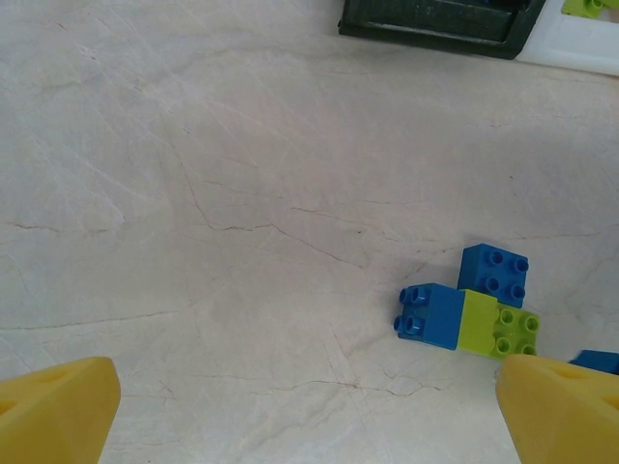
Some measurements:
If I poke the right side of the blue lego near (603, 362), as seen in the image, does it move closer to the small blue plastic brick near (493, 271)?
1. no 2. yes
2
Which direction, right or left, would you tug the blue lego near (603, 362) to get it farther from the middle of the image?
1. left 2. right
2
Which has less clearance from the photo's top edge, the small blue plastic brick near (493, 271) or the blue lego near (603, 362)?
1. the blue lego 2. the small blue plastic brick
2
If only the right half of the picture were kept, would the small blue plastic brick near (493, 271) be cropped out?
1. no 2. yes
1
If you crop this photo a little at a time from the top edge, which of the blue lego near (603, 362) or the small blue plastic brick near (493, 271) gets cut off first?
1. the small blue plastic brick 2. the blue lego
1
